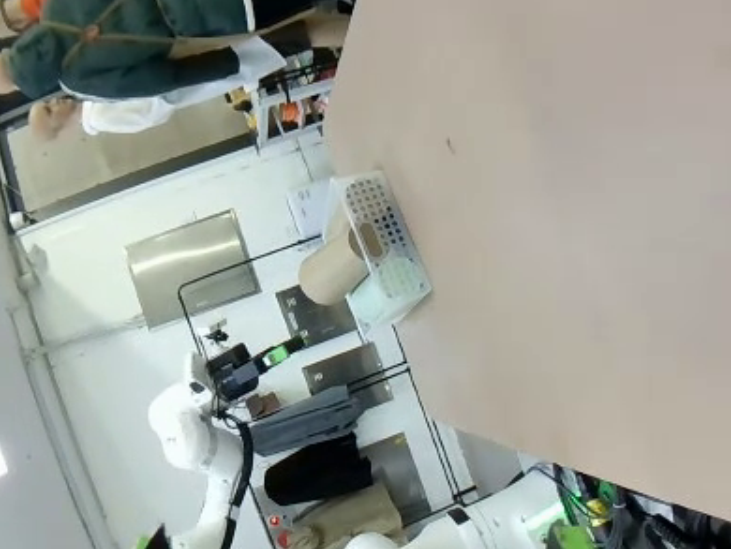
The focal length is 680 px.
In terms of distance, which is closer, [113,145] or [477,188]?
[477,188]

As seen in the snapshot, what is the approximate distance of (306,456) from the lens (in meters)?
4.07

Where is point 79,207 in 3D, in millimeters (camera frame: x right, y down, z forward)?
(-1849, -464, 4162)

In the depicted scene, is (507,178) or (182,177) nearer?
(507,178)

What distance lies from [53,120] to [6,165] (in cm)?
215.6

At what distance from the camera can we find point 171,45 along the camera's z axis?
195.9 centimetres

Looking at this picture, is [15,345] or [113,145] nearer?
[15,345]

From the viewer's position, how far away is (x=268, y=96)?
10.052 feet

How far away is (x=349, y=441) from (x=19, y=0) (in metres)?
3.11

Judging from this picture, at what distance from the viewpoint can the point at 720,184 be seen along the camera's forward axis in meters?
0.34

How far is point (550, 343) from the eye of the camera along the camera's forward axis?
630mm

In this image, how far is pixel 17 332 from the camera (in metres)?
3.76

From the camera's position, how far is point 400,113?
0.82 m

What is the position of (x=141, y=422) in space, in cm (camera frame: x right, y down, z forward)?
(-142.4, 92.5, 410.0)

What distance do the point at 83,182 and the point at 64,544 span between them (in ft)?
7.57

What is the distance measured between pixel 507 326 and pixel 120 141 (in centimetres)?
412.7

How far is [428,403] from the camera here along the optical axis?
120.5 centimetres
